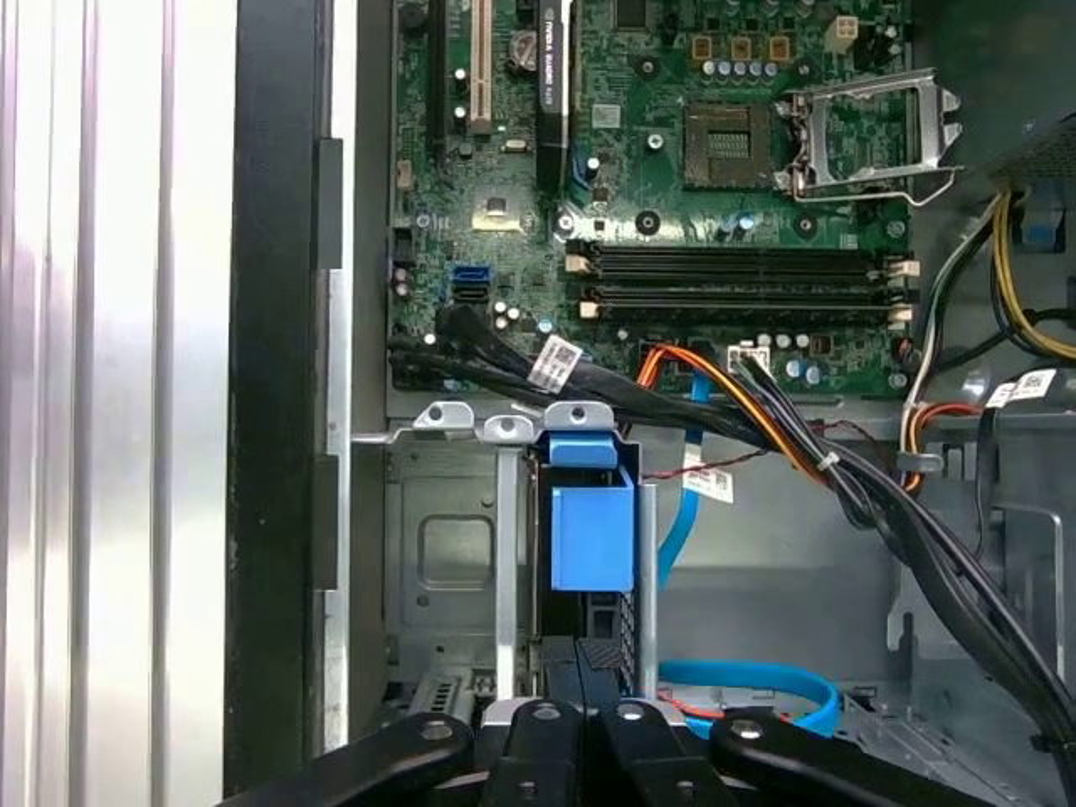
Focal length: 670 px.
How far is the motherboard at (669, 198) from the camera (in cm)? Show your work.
Actual span ≈ 23.8 cm
Edge pixels: (394, 198), (903, 198)
Apparent span = 903 − 394 = 509 px
Depth = focal length × actual span / apparent span = 670 × 23.8 / 509 = 31.3 cm
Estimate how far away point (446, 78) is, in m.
0.309
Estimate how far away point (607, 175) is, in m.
0.314
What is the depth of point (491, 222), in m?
0.312
